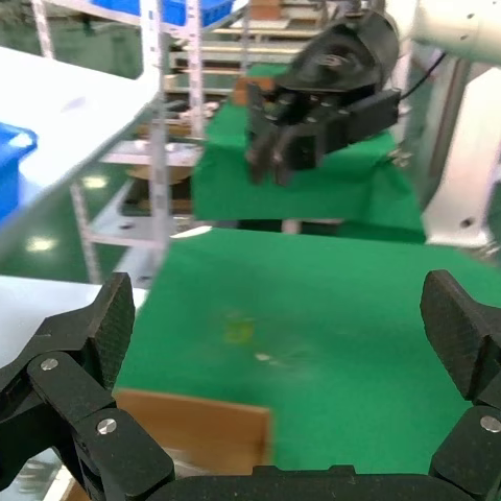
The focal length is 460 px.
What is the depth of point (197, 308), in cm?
70.3
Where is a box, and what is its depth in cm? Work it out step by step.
Pixel: (217, 430)
Opposite edges: (188, 462), (197, 399)
Size in the image = √((197 − 188)² + (462 − 399)²) = 64 px
Physical size ≈ 6.9 cm
Depth = focal length × physical size / size in the image = 460 × 6.9 / 64 = 49.6 cm
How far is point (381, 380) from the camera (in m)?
0.594
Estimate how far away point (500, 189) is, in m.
3.022
